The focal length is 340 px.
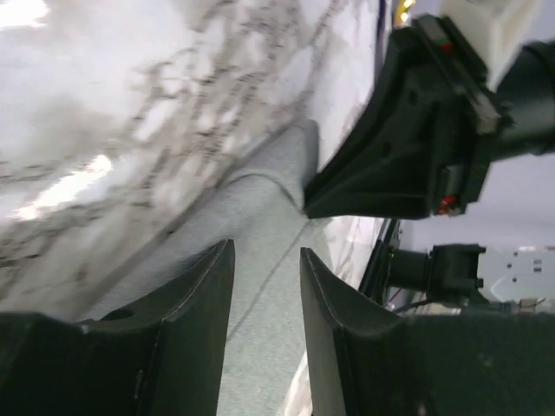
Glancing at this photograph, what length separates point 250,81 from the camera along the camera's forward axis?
185 mm

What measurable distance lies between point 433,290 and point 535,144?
35.3cm

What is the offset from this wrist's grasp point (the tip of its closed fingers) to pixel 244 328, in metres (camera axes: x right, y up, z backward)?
(-0.014, -0.048, -0.047)

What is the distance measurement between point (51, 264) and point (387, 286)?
506 mm

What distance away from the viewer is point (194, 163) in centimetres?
15.4

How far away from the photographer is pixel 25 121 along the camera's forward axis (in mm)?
94

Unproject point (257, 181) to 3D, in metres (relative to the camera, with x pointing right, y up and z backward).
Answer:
(-0.013, 0.017, -0.191)

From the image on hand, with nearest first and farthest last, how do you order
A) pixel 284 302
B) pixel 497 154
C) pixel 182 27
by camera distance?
pixel 182 27
pixel 497 154
pixel 284 302

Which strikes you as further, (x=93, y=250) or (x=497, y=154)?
(x=497, y=154)

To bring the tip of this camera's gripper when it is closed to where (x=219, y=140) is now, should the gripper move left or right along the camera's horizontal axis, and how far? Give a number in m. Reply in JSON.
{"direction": "left", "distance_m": 0.023}

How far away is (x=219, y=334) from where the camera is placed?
0.371 feet

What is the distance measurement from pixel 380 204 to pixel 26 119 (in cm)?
18.6

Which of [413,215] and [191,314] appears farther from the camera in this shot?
[413,215]

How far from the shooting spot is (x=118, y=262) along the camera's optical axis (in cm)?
12.5

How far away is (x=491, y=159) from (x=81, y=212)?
0.177 metres

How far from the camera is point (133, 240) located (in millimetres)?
130

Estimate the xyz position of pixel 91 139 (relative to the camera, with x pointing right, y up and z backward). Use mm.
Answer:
(-62, 24, -111)

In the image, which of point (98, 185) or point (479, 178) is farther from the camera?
point (479, 178)

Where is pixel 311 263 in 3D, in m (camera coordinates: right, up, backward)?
(0.011, -0.018, -0.116)

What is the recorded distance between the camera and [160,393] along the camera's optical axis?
0.064 meters

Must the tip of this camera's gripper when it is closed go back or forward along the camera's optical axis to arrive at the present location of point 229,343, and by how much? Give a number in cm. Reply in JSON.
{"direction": "forward", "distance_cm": 3.5}

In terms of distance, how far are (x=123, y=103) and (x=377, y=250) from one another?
44.1cm

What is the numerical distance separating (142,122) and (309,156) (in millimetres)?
127

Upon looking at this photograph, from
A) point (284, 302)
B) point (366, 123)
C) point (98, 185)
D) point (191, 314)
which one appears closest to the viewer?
point (191, 314)

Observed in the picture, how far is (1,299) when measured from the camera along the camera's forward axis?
0.093 metres

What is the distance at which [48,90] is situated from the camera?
3.85 inches

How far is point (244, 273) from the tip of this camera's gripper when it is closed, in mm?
46
